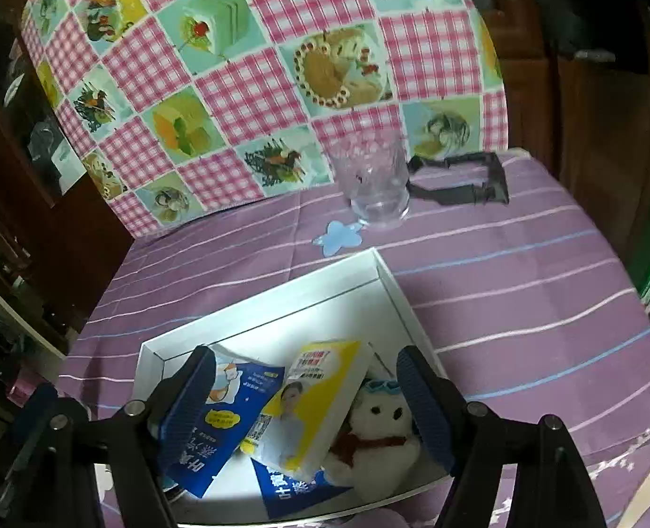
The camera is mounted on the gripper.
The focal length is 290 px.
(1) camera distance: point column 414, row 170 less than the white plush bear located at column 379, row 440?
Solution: nope
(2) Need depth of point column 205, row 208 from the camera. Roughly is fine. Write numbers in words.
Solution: fifty-one centimetres
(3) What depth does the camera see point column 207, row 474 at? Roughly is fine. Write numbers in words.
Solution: fourteen centimetres
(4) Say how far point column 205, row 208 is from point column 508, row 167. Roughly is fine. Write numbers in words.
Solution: fifty-one centimetres
